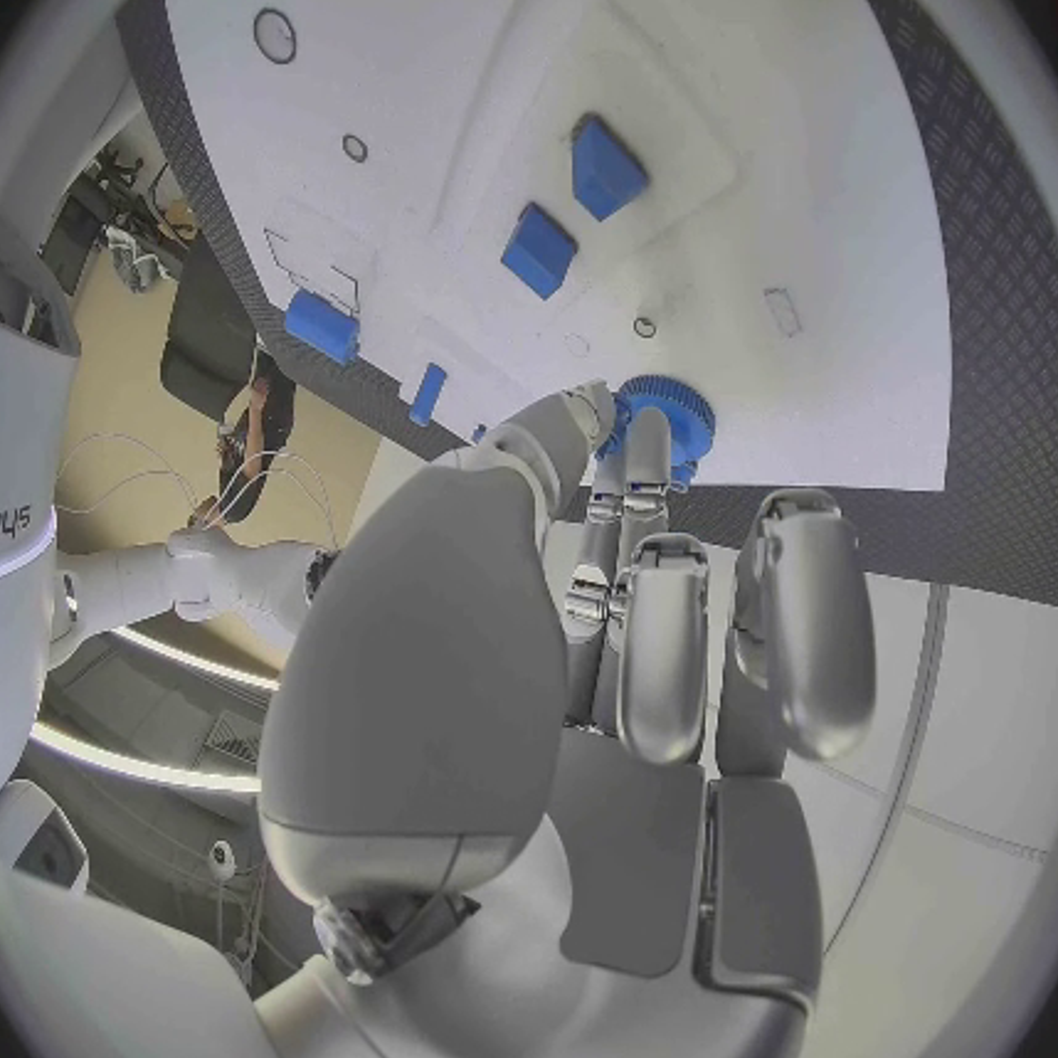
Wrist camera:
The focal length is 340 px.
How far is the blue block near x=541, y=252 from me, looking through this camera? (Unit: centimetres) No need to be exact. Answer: 10 centimetres
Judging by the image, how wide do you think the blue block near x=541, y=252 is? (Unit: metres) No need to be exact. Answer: 0.02 metres
